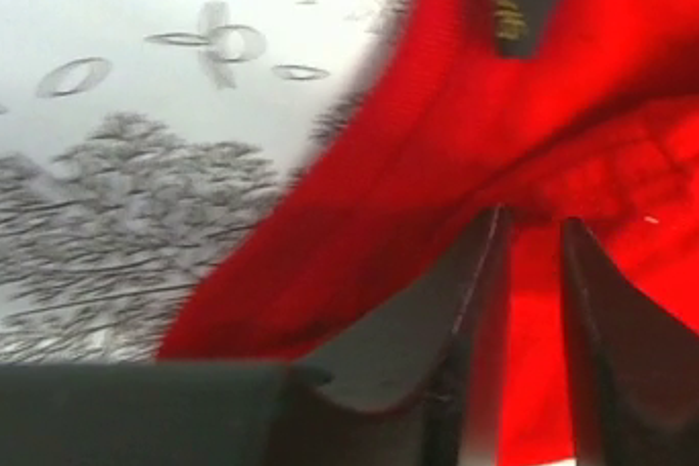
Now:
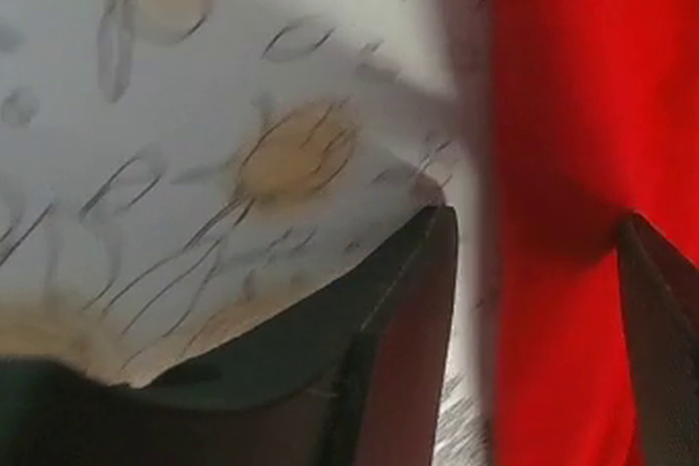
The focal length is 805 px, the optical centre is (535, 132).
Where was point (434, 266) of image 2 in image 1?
on the gripper
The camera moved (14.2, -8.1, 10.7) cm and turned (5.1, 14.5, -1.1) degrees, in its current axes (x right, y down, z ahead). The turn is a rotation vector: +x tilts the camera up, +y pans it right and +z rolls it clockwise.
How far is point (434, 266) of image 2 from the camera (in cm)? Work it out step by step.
In image 1: it moves with the camera, so can't triangulate
Depth: about 12.9 cm
